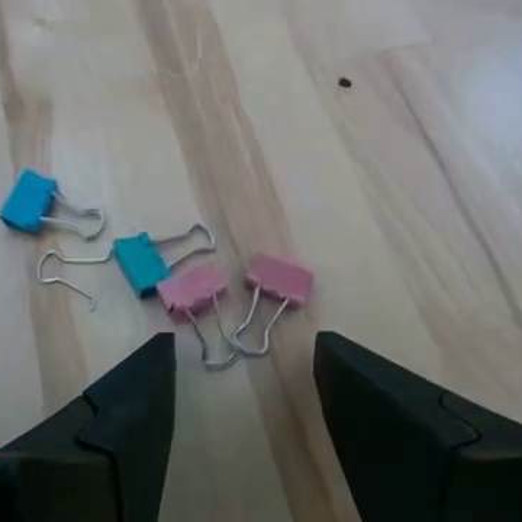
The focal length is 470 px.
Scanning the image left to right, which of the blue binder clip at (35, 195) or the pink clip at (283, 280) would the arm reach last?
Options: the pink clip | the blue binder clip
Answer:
the pink clip
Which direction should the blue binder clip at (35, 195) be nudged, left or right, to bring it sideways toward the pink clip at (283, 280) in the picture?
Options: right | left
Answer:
right
